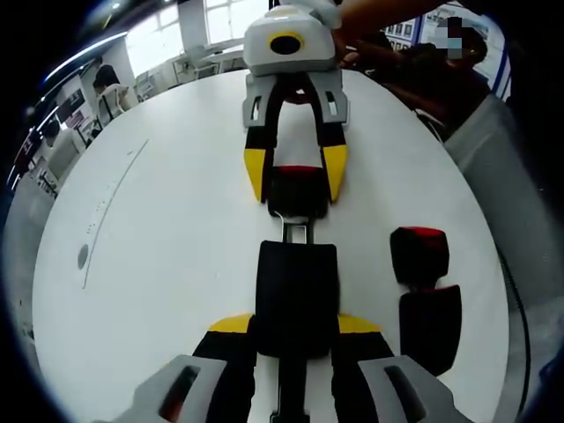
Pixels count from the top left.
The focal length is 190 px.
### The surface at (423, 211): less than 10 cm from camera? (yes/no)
No.

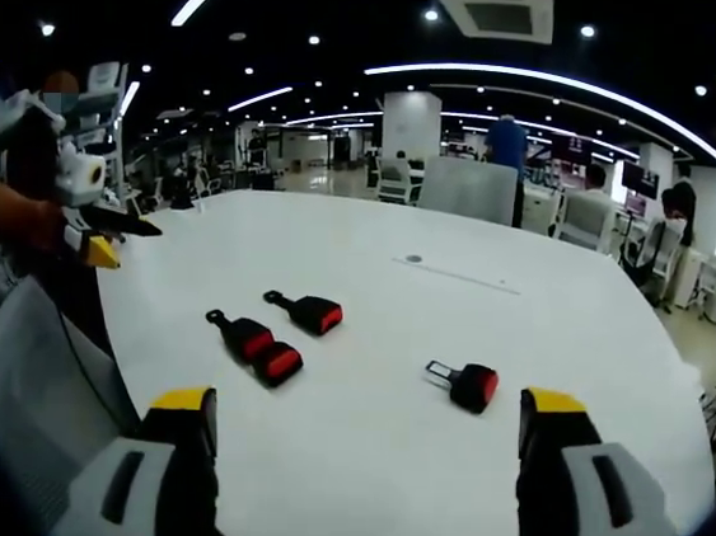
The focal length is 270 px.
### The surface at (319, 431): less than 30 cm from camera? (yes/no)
Yes.

